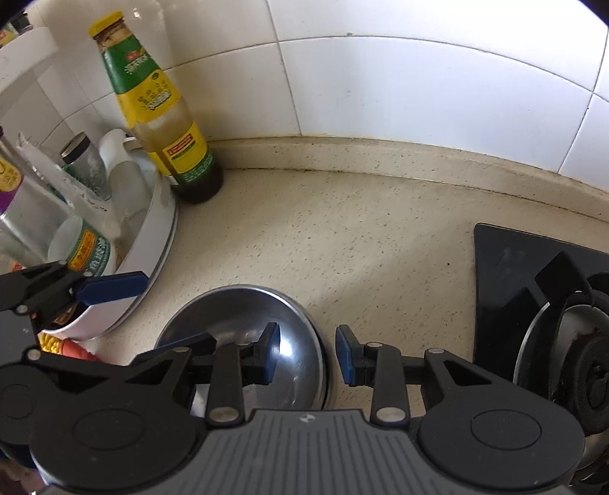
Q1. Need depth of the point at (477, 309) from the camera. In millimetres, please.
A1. Around 223mm

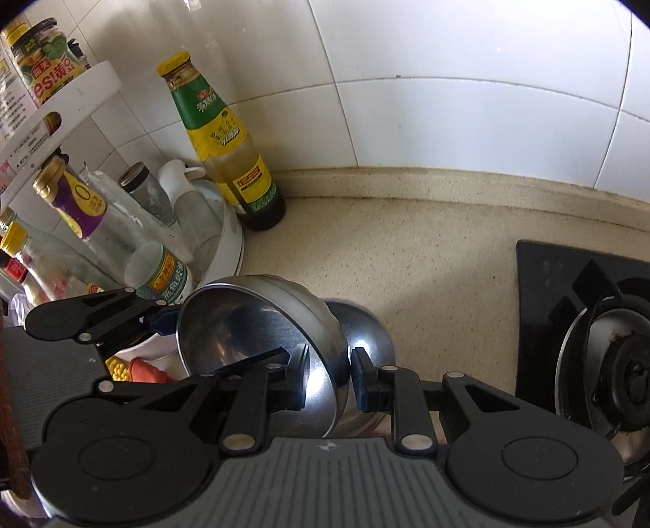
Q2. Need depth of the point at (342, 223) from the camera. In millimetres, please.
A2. Around 394mm

